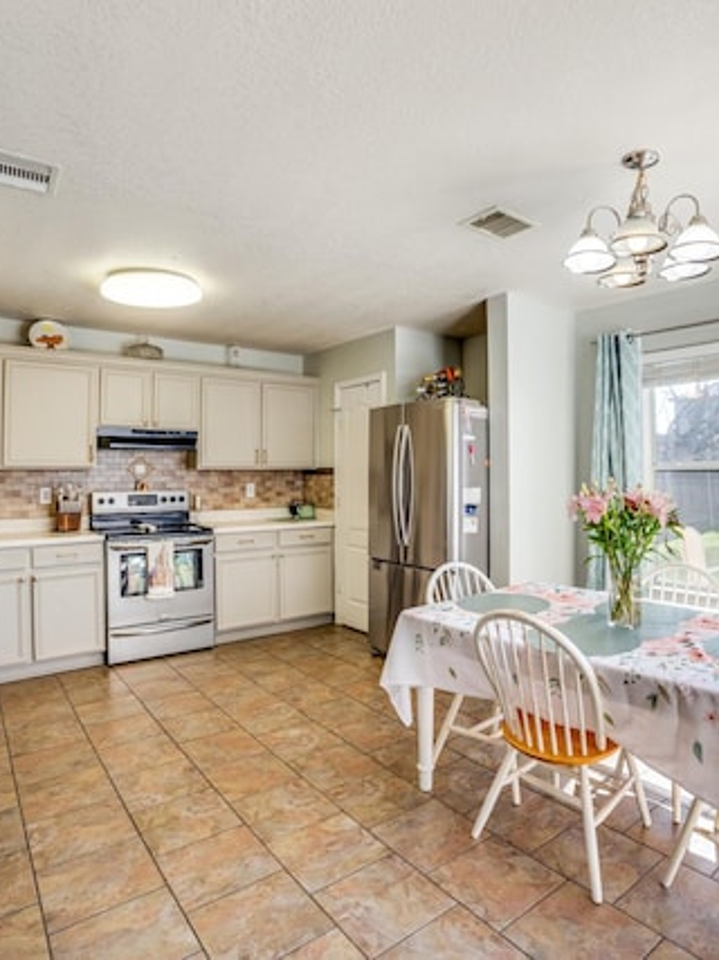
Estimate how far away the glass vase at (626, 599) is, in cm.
226.6
